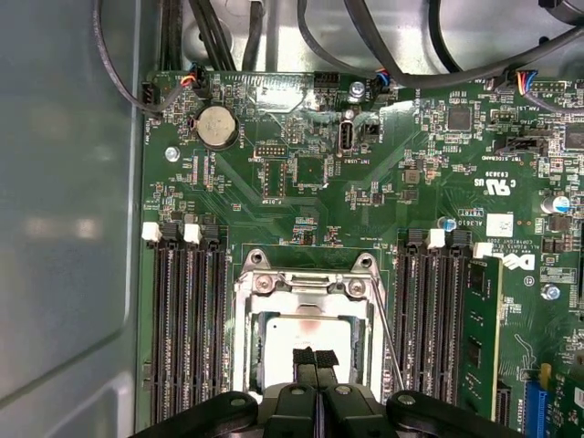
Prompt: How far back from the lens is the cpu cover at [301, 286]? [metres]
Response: 0.180m.

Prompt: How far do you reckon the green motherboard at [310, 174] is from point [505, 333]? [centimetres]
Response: 12.7cm.

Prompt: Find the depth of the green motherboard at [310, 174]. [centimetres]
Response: 18.5cm.

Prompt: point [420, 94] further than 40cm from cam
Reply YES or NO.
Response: NO.

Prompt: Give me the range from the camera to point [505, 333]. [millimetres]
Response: 181mm.

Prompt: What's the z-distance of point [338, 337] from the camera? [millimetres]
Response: 177mm.

